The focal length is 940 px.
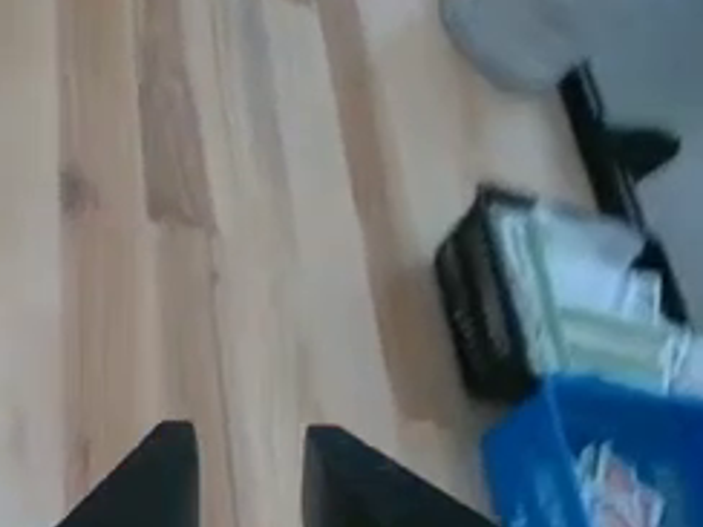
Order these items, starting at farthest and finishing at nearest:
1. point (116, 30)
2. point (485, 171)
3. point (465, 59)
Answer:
point (465, 59) → point (485, 171) → point (116, 30)

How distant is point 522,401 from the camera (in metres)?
0.495

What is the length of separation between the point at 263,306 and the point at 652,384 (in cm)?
20.3

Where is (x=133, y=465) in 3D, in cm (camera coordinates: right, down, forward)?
(-2.1, 2.0, 9.0)

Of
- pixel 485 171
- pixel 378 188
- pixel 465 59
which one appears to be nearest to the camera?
pixel 378 188

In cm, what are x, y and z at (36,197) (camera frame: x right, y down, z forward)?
(-13.6, -2.9, 38.9)

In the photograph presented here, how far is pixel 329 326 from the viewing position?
46.8 cm

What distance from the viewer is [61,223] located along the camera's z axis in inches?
15.41

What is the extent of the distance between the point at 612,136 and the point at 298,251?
31.3cm

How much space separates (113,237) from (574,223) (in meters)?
0.257

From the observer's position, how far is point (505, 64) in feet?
2.216

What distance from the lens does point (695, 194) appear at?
2956mm

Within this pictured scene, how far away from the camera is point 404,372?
48.6 centimetres

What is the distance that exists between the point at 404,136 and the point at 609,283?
0.148 meters

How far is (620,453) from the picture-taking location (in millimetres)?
549

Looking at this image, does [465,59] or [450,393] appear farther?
[465,59]

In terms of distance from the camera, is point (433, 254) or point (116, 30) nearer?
point (116, 30)

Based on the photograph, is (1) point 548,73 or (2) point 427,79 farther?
(1) point 548,73

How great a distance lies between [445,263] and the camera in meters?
0.533

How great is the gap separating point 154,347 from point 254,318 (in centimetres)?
6.0

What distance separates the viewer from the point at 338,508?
90mm

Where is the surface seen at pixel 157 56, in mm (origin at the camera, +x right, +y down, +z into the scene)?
(-102, -108, 481)

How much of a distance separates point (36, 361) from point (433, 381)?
0.721 ft
